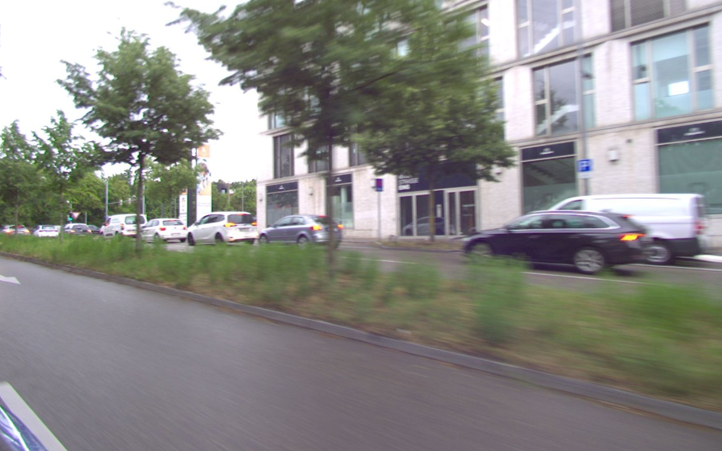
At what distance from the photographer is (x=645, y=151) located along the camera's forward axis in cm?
1793

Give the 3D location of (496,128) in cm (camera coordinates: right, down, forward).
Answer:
(506, -354, 1644)

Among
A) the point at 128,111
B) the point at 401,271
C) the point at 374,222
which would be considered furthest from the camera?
the point at 374,222

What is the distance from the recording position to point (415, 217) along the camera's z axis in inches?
1013

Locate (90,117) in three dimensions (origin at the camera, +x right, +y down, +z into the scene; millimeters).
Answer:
(-7838, -3034, 12930)

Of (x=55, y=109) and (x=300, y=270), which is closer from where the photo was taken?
(x=300, y=270)

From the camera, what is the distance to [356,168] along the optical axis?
2884 centimetres

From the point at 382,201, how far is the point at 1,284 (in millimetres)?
19685

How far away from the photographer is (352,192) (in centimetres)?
3481

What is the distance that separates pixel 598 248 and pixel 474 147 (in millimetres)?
7925

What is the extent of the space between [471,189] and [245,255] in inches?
613

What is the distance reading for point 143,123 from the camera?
14.1 meters

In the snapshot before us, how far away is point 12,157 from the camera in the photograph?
25.9m

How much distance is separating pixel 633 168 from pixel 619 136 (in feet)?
4.67

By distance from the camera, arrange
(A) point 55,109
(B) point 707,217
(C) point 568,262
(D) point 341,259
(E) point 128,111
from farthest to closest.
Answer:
(A) point 55,109 > (E) point 128,111 > (B) point 707,217 > (C) point 568,262 > (D) point 341,259

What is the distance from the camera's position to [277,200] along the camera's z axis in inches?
1693

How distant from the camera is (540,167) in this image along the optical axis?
25529 millimetres

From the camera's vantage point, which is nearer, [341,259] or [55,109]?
[341,259]

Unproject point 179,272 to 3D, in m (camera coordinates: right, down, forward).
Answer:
(-4.04, 1.02, 10.05)

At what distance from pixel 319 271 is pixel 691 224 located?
9.35 meters

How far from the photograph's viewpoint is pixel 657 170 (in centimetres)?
1770

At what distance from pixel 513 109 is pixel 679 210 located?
11.7m

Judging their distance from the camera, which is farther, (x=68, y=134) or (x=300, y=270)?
(x=68, y=134)
